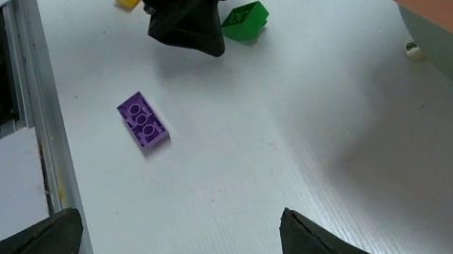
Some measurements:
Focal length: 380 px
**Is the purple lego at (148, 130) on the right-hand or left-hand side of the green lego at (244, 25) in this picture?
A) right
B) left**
B

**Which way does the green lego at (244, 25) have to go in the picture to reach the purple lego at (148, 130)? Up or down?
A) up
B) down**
B

